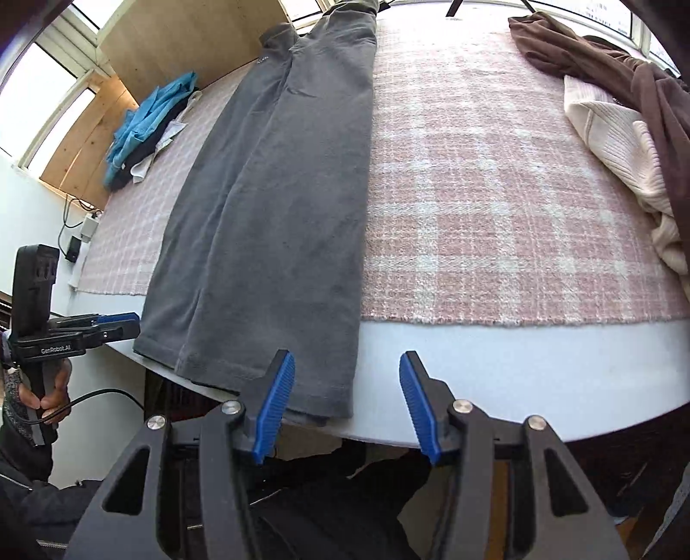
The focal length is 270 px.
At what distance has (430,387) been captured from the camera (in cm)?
8.4

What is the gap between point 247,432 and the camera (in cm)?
6.7

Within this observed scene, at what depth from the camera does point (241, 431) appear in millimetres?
68

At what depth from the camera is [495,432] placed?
63 mm

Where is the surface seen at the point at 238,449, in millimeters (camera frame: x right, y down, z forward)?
(-31, 47, 61)

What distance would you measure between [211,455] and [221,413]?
0.017 metres

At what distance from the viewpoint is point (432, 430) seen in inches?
2.63

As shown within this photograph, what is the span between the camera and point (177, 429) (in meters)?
0.064

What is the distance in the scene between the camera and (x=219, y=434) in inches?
2.42

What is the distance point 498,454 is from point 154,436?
105mm

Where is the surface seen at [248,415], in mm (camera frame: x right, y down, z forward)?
(-30, 40, 71)

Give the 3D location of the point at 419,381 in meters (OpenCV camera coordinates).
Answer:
(0.027, 0.035, 0.089)

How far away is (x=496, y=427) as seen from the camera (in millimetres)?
65

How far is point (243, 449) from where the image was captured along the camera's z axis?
0.060 m
